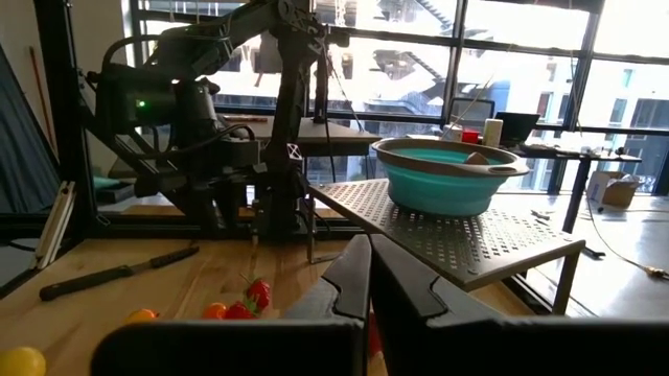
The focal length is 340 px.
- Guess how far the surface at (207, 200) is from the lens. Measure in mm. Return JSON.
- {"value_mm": 427}
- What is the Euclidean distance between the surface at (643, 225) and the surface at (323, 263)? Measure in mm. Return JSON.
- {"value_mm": 4150}
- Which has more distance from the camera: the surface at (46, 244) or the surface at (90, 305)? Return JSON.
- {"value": "surface at (46, 244)"}
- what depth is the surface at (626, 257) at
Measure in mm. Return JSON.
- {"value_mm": 2652}
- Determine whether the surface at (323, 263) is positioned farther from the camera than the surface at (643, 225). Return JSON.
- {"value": false}
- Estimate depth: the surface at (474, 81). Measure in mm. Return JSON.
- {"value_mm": 3417}
